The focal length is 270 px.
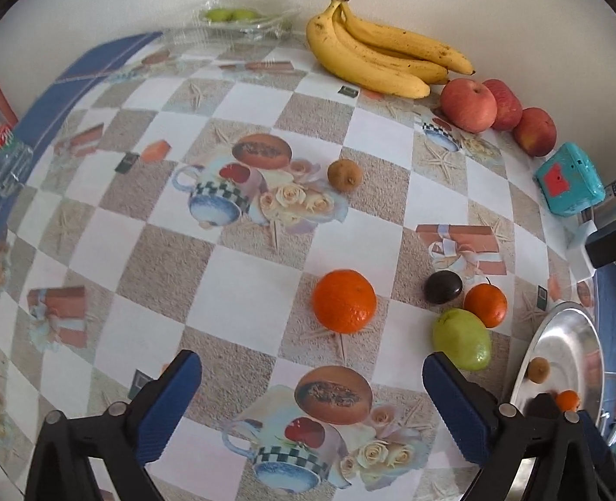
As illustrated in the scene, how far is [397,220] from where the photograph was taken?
20.9 cm

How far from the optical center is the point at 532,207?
0.243m

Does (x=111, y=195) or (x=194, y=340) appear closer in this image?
(x=194, y=340)

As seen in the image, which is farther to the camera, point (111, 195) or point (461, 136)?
point (461, 136)

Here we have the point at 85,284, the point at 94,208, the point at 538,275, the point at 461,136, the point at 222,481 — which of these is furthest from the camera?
the point at 461,136

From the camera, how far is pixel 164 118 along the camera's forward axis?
8.95 inches

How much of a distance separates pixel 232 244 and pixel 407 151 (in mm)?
184

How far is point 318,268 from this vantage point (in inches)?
7.38

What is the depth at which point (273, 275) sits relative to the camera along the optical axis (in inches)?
7.18

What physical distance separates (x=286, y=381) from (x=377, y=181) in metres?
0.173

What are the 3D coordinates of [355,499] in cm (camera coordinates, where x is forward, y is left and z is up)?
(12.6, -3.4, -17.6)

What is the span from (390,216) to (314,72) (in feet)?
0.688

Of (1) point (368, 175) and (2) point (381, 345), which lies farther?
(1) point (368, 175)

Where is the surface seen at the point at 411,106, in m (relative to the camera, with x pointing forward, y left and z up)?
(0.272, -0.123, 0.176)

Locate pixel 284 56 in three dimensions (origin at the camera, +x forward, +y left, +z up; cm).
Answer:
(28.9, 3.1, 26.2)

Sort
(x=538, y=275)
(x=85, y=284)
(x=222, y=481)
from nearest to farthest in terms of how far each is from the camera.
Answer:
1. (x=222, y=481)
2. (x=85, y=284)
3. (x=538, y=275)

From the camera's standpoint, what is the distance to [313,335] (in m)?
0.170

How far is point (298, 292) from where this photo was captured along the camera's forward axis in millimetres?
180

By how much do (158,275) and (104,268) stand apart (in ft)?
0.177

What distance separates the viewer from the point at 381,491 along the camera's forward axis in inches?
5.09

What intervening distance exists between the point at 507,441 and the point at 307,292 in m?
0.150

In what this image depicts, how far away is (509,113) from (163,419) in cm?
44.6

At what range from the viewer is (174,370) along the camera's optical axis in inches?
3.21
